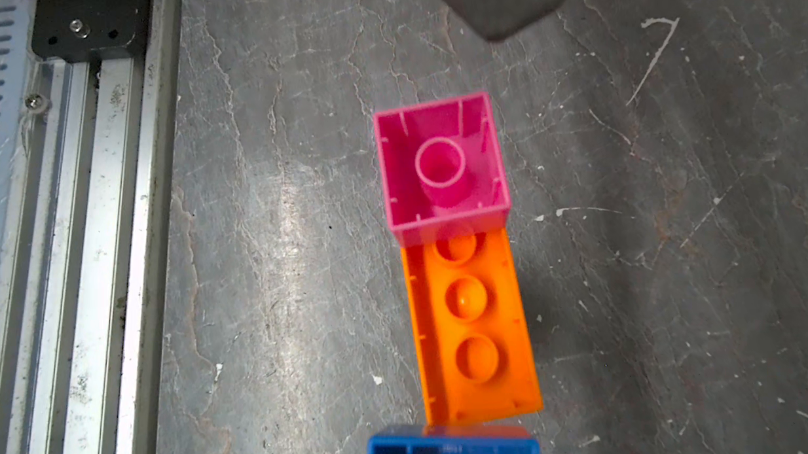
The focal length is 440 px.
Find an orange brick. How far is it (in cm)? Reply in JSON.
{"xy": [471, 337], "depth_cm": 12.1}
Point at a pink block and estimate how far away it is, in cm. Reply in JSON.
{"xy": [440, 163], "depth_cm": 11.9}
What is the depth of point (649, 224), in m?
0.263
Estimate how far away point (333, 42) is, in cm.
29.5
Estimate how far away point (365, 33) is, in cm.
29.5
